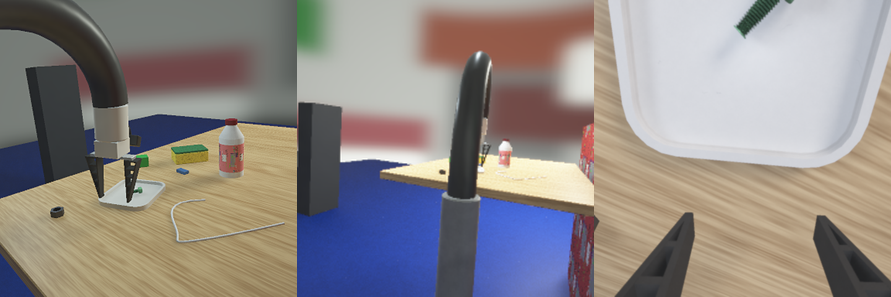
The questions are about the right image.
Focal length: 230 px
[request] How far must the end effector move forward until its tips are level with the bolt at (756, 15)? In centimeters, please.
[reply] 1.9
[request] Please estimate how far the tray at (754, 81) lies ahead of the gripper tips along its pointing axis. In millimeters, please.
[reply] 31
